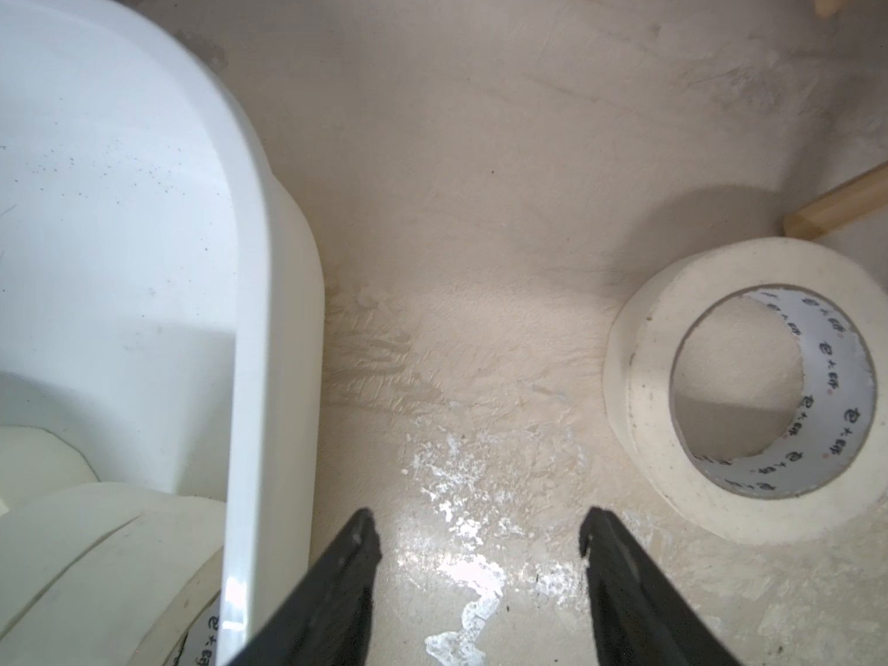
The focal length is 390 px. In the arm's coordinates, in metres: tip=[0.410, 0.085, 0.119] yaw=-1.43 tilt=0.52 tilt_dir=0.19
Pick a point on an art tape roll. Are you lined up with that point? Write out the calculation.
Art tape roll: at (779, 494)
Going straight down, the gripper lands at: (491, 432)
Offset right in the image ≈ 0.117 m
Offset up in the image ≈ -0.013 m
Image right, in the arm's axes = (cos(yaw), sin(yaw)) = (cos(-1.43), sin(-1.43)) = (0.140, -0.990)
Image up, in the arm's axes = (-sin(yaw), cos(yaw)) = (0.990, 0.140)
Move = offset right * image right + offset up * image up = 0.117 * (0.140, -0.990) + (-0.013) * (0.990, 0.140) = (0.004, -0.118) m
Goal = tip + move = (0.410, 0.085) + (0.004, -0.118) = (0.414, -0.033) m
Length of the move = sqrt(0.004^2 + (-0.118)^2) = 0.118 m
Lined up (within 0.02 m)? 0.118 >= 0.02, so no
